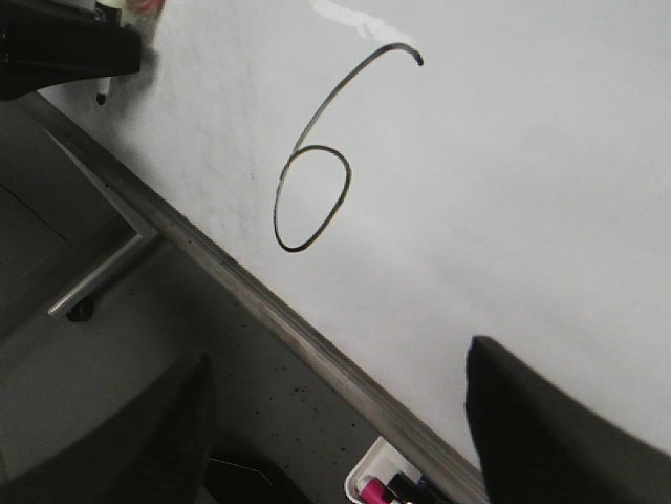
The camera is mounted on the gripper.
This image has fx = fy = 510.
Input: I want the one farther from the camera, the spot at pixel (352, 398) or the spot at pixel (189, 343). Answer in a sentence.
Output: The more distant is the spot at pixel (189, 343).
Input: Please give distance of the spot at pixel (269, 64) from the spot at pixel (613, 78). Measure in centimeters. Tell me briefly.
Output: About 15.2 cm apart.
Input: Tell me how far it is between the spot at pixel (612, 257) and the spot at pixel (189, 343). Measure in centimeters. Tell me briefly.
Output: Roughly 120.4 cm.
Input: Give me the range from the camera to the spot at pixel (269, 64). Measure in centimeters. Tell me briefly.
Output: About 24.9 cm from the camera.
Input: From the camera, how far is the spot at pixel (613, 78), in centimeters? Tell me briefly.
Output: 16.1 cm or so.
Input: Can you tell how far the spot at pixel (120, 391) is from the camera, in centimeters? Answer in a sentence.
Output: It's about 128.4 cm away.
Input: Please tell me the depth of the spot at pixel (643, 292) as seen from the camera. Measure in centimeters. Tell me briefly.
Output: Maybe 16.6 cm.
